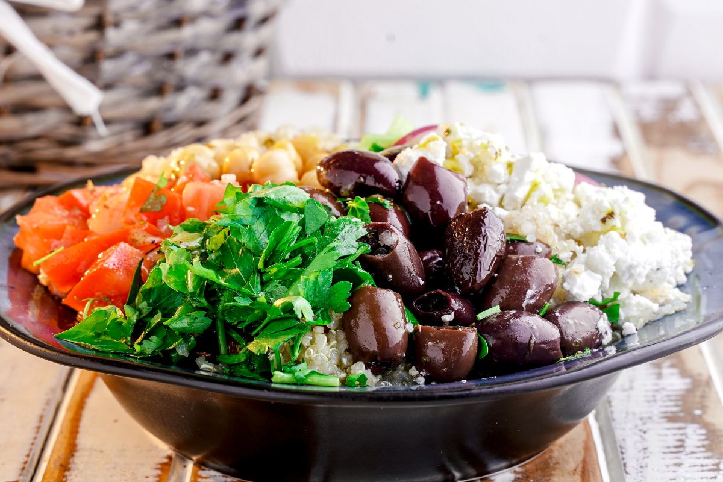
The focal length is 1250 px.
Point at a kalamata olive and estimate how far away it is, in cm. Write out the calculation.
Location: (520, 339)
Edge pixels: (477, 329), (560, 347)
Size in pixels = √((560 − 477)² + (347 − 329)²) = 85 px
Actual size ≈ 2.3 cm
Depth = focal length × actual size ÷ size in pixels = 1250 × 2.3 ÷ 85 = 33.8 cm
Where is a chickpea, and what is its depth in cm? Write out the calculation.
Location: (274, 167)
Edge pixels: (250, 167), (296, 167)
Size in pixels = 296 − 250 = 46 px
Actual size ≈ 1.4 cm
Depth = focal length × actual size ÷ size in pixels = 1250 × 1.4 ÷ 46 = 38.0 cm
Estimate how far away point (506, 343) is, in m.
0.33
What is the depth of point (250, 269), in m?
0.33
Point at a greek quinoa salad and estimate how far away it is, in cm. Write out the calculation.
Location: (354, 259)
Edge pixels: (25, 259), (688, 259)
Size in pixels = 688 − 25 = 663 px
Actual size ≈ 18.6 cm
Depth = focal length × actual size ÷ size in pixels = 1250 × 18.6 ÷ 663 = 35.1 cm
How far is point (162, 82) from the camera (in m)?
0.53
